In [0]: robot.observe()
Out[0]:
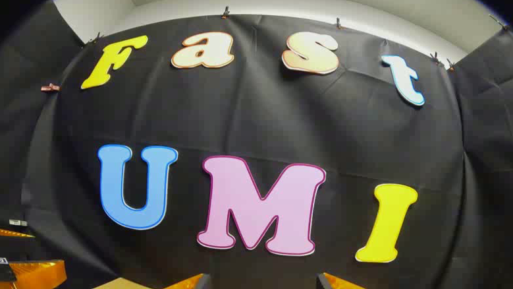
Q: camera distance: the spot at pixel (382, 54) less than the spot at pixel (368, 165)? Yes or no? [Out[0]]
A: No.
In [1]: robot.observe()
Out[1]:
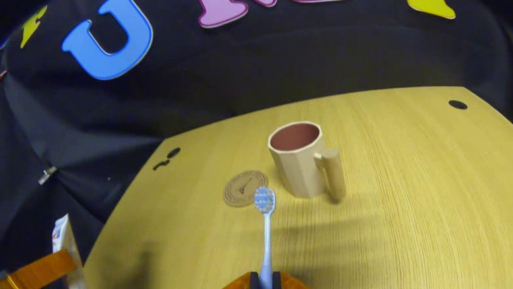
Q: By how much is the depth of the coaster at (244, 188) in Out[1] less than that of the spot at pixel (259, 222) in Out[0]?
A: 0.163 meters.
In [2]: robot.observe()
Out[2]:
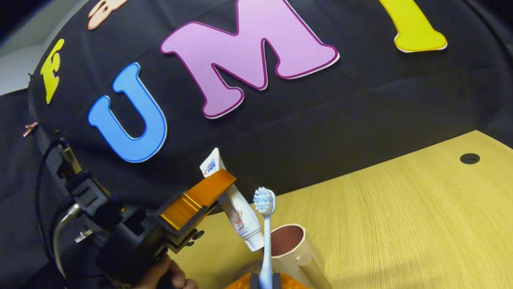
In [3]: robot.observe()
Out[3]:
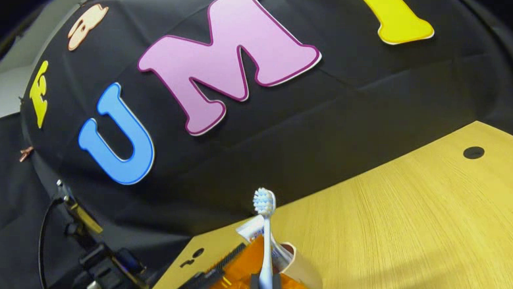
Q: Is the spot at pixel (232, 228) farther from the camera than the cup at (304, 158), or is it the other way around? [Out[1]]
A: The spot at pixel (232, 228).
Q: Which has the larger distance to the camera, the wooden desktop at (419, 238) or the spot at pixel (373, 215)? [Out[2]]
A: The spot at pixel (373, 215).
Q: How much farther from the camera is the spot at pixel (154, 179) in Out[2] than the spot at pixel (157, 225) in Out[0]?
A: 0.106 meters.
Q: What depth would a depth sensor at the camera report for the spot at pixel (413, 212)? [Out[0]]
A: Around 0.511 meters.
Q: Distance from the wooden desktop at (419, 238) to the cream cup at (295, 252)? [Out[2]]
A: Around 0.192 meters.
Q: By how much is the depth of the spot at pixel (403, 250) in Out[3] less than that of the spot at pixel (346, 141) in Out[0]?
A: 0.389 meters.
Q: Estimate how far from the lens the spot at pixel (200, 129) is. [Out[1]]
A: Around 0.715 meters.
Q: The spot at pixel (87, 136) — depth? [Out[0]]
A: Around 0.596 meters.
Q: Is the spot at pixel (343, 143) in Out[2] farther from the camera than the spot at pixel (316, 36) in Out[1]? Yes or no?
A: Yes.
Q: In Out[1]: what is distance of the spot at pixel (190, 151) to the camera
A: Around 0.616 meters.
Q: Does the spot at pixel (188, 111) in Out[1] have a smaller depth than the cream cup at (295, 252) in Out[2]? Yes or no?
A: No.
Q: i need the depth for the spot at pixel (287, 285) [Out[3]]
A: Around 0.103 meters.
